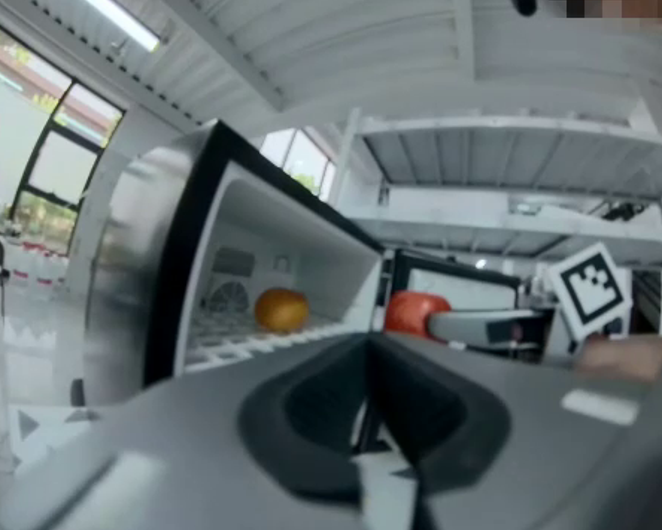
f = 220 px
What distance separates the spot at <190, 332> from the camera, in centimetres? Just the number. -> 23.5
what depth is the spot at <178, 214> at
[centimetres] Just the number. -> 13.2
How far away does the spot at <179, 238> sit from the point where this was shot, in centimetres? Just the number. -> 13.6
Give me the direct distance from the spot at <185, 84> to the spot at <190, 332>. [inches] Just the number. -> 131.7
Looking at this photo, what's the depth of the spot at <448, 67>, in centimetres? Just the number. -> 120.7
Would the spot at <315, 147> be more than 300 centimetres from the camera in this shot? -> Yes.
